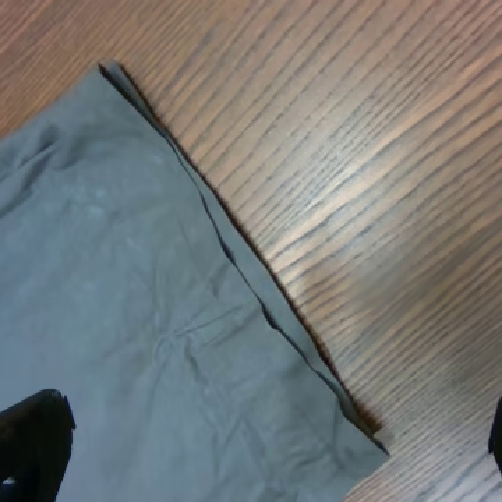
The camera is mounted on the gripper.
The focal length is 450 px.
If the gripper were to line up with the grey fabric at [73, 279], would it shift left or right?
Left, judging by the image.
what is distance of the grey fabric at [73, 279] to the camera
It's about 299 mm away.
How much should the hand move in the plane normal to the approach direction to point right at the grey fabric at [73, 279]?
Shift 140 mm to the left and 71 mm down.
